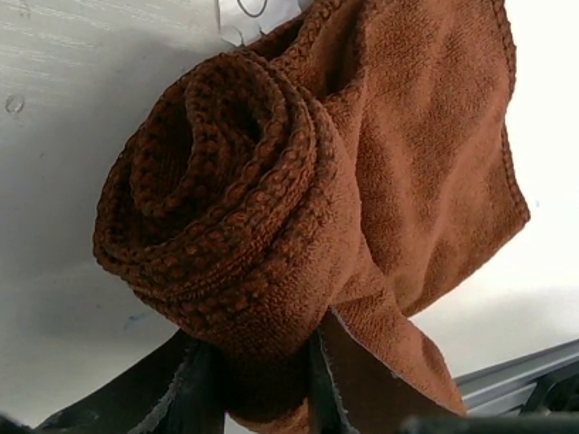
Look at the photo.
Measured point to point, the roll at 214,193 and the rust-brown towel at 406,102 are 8 cm apart.
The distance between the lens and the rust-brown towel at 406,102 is 17 cm.
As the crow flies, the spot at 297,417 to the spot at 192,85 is 8 cm.
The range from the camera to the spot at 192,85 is 12 cm.
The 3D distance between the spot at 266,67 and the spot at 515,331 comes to 31 cm.
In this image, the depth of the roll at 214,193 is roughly 11 cm.
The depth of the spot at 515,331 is 37 cm.
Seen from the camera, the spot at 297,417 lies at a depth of 14 cm.
